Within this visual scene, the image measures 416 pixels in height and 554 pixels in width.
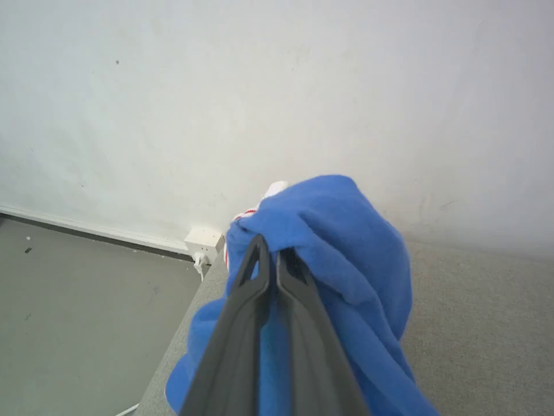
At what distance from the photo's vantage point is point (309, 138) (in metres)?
0.455

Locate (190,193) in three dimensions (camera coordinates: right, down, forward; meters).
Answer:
(-0.194, -0.032, 0.651)

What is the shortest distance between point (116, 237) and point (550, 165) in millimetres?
1021

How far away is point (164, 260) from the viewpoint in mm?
890

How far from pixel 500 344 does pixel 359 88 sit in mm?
339

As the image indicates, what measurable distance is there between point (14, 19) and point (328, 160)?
0.572m

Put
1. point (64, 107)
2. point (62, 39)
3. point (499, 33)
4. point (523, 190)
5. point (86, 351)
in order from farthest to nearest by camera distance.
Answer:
1. point (86, 351)
2. point (64, 107)
3. point (62, 39)
4. point (523, 190)
5. point (499, 33)

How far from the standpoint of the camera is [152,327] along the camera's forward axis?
0.744 m

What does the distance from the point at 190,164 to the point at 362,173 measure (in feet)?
1.106

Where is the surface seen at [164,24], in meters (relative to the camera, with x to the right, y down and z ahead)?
(-0.157, -0.256, 0.392)

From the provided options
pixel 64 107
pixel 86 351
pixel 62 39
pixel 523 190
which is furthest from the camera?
pixel 86 351

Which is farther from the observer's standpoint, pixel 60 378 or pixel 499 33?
pixel 60 378

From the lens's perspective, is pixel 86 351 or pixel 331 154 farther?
pixel 86 351

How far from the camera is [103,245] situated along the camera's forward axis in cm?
96.6

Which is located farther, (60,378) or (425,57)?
(60,378)

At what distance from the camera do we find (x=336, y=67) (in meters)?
0.366

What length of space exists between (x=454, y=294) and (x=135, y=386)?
26.86 inches

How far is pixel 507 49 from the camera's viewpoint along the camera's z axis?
29.4 cm

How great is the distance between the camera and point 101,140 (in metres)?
0.610

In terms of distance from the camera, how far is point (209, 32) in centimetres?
38.2

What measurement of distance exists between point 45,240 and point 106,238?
0.802ft

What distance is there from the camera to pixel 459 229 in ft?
1.602

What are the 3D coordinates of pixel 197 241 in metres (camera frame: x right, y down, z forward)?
(-0.193, 0.083, 0.709)
